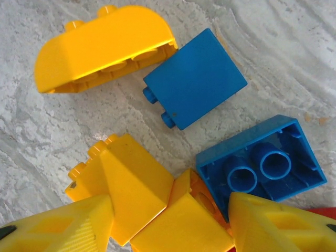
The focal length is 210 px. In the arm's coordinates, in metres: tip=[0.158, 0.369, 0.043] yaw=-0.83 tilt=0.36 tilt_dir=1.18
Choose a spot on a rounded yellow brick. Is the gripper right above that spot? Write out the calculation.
Rounded yellow brick: at (102, 47)
Where the gripper would land: (171, 203)
Gap right in the image ≈ -0.026 m
Gap up in the image ≈ 0.068 m
Image right, in the arm's axes = (cos(yaw), sin(yaw)) = (cos(-0.83), sin(-0.83)) = (0.675, -0.738)
Image up, in the arm's axes = (-sin(yaw), cos(yaw)) = (0.738, 0.675)
Move = gap right * image right + gap up * image up = -0.026 * (0.675, -0.738) + 0.068 * (0.738, 0.675) = (0.033, 0.065) m
Target = tip + move = (0.158, 0.369) + (0.033, 0.065) = (0.191, 0.434) m
Distance to move = sqrt(0.033^2 + 0.065^2) = 0.073 m
Lined up (within 0.02 m)? 0.073 >= 0.02, so no
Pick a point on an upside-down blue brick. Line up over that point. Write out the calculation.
Upside-down blue brick: at (257, 163)
Where the gripper would land: (171, 203)
Gap right in the image ≈ 0.040 m
Gap up in the image ≈ 0.017 m
Image right, in the arm's axes = (cos(yaw), sin(yaw)) = (cos(-0.83), sin(-0.83)) = (0.675, -0.738)
Image up, in the arm's axes = (-sin(yaw), cos(yaw)) = (0.738, 0.675)
Move = gap right * image right + gap up * image up = 0.040 * (0.675, -0.738) + 0.017 * (0.738, 0.675) = (0.040, -0.018) m
Target = tip + move = (0.158, 0.369) + (0.040, -0.018) = (0.198, 0.351) m
Distance to move = sqrt(0.040^2 + (-0.018)^2) = 0.044 m
Lined up before moving (within 0.02 m)? 0.044 >= 0.02, so no
